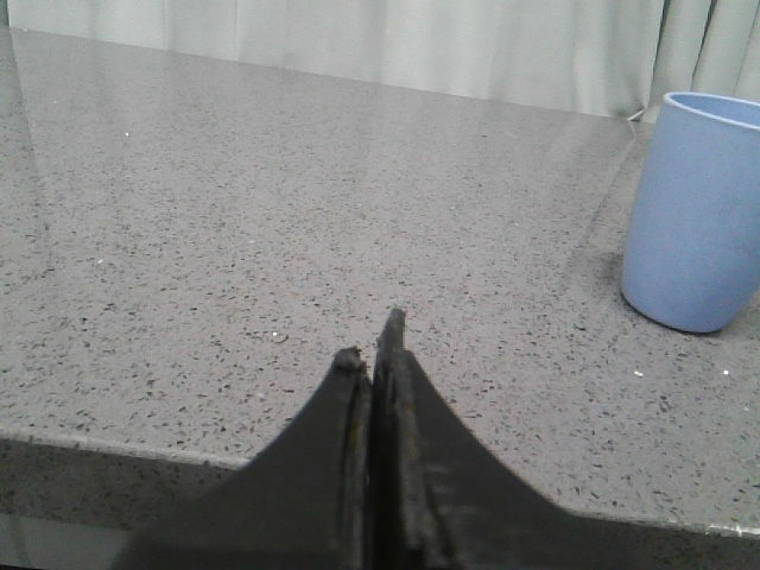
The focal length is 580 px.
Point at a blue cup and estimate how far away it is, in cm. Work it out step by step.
Position in the image: (692, 248)
Edge pixels: (691, 93), (691, 331)
Apparent size = 331 − 93 = 238 px
Actual size ≈ 12.1 cm
Depth = focal length × actual size / apparent size = 580 × 12.1 / 238 = 29.5 cm
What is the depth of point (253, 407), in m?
0.208
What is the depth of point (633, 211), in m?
0.304
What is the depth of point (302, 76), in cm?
72.6
